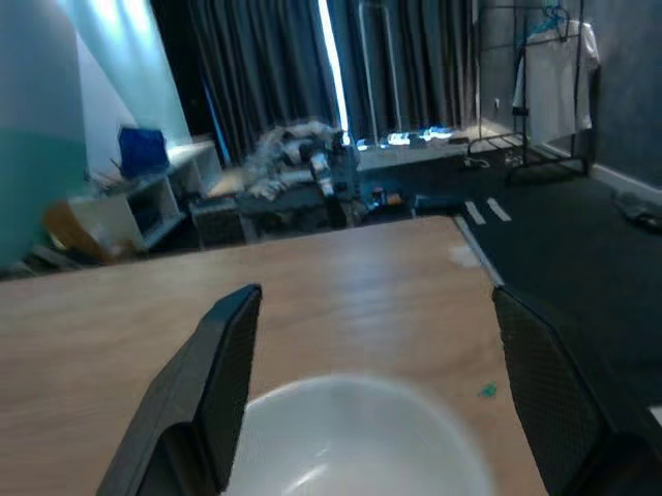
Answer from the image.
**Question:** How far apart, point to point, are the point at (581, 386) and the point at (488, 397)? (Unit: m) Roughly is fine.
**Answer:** I get 0.20 m.

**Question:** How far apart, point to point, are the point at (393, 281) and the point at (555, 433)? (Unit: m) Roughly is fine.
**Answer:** I get 0.33 m.

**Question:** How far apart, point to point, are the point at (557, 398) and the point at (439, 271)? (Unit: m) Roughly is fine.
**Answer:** I get 0.34 m.

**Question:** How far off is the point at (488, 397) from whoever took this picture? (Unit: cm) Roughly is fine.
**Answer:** It's about 25 cm away.

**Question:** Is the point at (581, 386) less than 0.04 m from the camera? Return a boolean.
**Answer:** False

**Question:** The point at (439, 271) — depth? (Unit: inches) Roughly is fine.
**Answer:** Estimated at 16 in.

